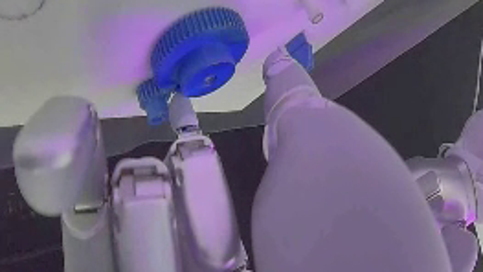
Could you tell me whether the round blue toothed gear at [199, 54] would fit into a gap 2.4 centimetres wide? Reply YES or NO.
NO
